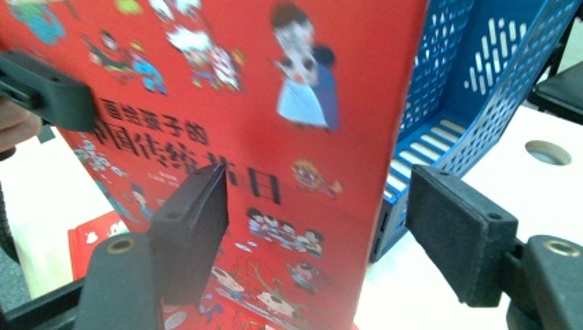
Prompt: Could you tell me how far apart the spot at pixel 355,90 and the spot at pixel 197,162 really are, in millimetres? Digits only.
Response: 82

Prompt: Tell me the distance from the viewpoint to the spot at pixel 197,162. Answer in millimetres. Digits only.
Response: 134

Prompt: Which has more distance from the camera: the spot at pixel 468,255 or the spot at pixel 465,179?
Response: spot at pixel 465,179

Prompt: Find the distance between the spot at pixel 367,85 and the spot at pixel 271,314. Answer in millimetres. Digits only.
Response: 199

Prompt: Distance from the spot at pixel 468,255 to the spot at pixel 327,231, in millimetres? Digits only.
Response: 61

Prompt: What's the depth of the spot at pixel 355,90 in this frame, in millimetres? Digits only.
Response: 81

